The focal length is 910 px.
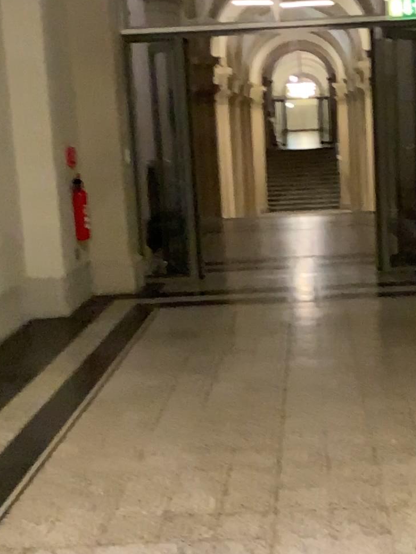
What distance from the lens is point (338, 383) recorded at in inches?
185

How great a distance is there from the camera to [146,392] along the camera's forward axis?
475 cm

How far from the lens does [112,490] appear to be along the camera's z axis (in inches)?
141

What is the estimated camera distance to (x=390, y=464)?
3612mm

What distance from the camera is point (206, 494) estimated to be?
3478mm
